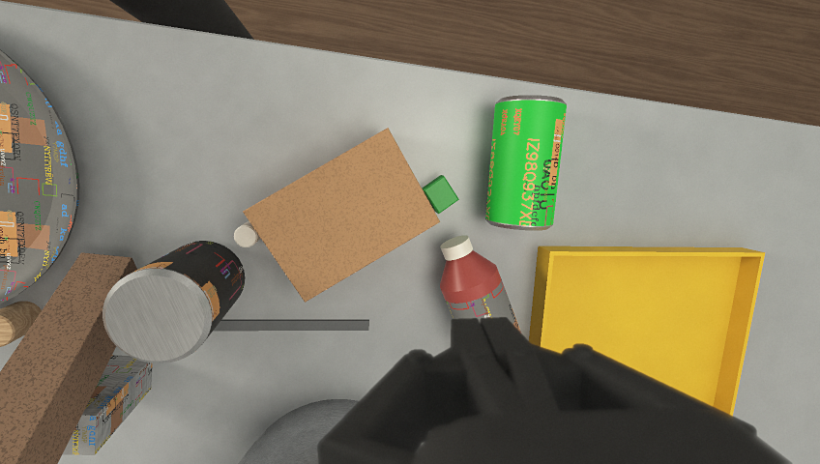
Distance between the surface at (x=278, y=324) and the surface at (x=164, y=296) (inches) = 5.5
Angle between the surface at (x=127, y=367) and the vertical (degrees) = 0
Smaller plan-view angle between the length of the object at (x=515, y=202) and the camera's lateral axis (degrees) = 87
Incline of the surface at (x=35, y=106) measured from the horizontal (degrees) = 20
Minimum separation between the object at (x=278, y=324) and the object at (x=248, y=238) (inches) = 3.3
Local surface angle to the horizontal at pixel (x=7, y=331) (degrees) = 2
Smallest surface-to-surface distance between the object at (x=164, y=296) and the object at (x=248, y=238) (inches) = 0.8
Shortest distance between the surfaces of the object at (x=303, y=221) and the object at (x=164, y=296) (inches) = 1.8
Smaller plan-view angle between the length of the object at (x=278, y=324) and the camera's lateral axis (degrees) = 4
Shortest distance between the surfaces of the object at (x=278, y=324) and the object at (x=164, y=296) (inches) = 0.3
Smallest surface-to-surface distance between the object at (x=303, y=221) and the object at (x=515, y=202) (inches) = 2.2
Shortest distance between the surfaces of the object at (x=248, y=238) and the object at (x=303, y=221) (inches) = 0.3
